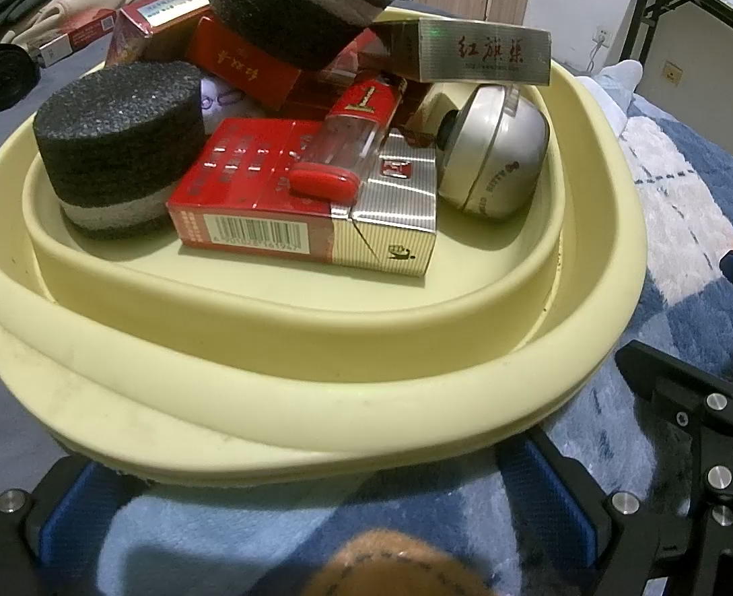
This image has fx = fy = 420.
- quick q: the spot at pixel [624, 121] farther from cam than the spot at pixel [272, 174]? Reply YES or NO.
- YES
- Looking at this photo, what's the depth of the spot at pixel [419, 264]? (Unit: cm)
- about 11.6 cm
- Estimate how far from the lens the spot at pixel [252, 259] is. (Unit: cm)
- about 12.2 cm
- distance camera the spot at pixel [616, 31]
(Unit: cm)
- about 131.3 cm
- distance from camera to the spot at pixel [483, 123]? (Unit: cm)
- about 11.3 cm
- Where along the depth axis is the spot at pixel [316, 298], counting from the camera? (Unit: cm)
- about 11.6 cm
